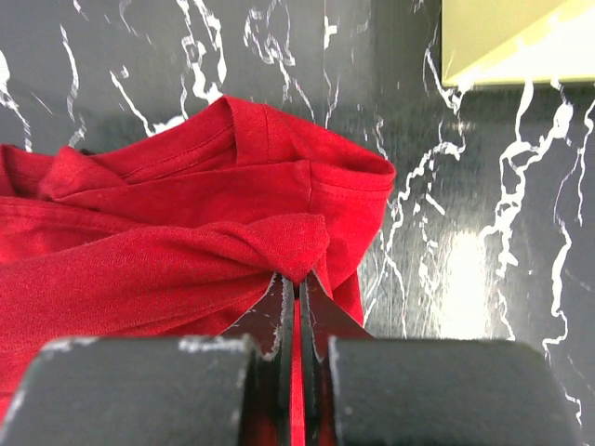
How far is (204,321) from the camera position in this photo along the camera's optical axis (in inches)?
5.82

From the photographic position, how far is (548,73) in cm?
22.0

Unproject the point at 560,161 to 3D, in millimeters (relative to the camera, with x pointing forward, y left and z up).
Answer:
(235, -169, 43)

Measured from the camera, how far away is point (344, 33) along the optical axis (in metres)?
0.222

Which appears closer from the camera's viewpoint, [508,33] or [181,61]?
[508,33]

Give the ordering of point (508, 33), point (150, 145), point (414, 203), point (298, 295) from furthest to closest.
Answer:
1. point (414, 203)
2. point (150, 145)
3. point (508, 33)
4. point (298, 295)

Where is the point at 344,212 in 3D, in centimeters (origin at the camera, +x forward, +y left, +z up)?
(20.8, -2.5, 0.8)

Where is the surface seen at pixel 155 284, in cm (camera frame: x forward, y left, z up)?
(13.0, 5.2, -2.1)

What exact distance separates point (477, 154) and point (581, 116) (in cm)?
7.1

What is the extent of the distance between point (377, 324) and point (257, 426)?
0.685ft

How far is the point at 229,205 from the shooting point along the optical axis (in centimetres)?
21.5

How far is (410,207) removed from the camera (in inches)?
9.28

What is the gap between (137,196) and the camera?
0.685 ft

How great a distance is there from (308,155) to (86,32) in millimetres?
154

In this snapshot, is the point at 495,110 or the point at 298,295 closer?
the point at 298,295

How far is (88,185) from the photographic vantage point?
0.678 ft

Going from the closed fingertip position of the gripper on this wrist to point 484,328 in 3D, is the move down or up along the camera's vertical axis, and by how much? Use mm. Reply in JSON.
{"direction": "down", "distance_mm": 50}

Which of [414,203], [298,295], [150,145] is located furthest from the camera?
[414,203]

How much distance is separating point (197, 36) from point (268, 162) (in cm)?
8.9

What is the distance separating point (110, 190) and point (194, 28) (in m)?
0.110

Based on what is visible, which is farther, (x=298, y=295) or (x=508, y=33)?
(x=508, y=33)

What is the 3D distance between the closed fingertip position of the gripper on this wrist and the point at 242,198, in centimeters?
8.1

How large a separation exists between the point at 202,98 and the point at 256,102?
1.31 inches

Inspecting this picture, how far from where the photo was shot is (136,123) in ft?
0.736

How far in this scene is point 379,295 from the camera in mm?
242

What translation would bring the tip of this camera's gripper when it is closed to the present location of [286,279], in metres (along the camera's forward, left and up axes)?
(-0.024, 0.003, 0.001)

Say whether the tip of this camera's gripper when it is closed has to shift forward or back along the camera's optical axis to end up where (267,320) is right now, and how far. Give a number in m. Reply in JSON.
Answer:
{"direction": "back", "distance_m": 0.060}
